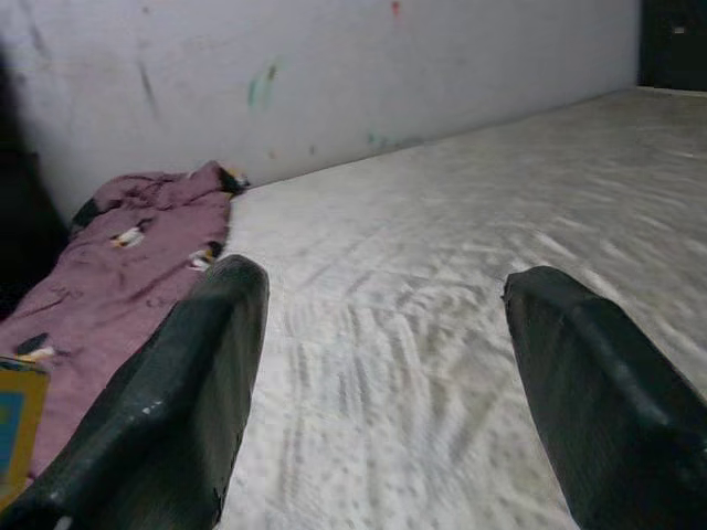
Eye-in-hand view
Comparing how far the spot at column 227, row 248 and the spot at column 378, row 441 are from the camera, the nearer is the spot at column 378, row 441.
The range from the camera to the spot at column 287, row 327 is 65.6 cm.
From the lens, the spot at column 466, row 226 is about 81.6 cm away.
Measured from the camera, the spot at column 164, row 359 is 6.3 cm away.
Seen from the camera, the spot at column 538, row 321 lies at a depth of 8.8 cm.
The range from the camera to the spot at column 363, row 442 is 44.3 cm.
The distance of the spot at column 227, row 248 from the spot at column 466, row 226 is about 52.0 cm.
